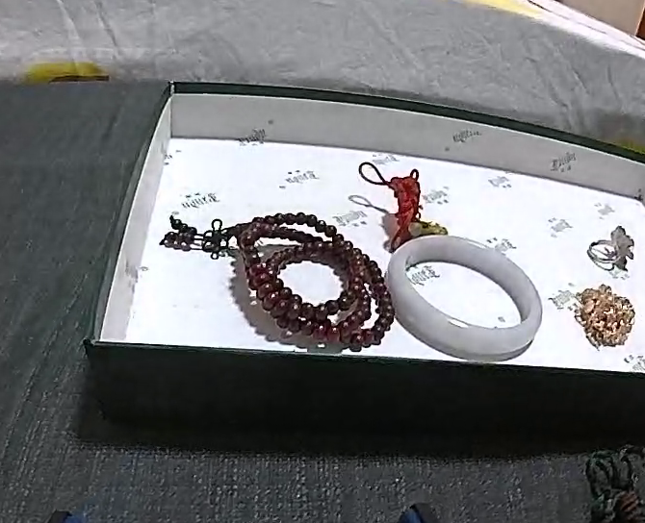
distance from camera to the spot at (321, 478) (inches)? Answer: Depth: 6.7 in.
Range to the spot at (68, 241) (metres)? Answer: About 0.250 m from the camera.
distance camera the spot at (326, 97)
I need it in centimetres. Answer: About 33.4 cm from the camera.
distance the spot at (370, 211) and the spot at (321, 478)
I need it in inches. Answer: roughly 6.1 in
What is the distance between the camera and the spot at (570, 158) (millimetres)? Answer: 366 mm from the camera.
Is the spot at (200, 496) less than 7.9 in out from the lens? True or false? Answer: true
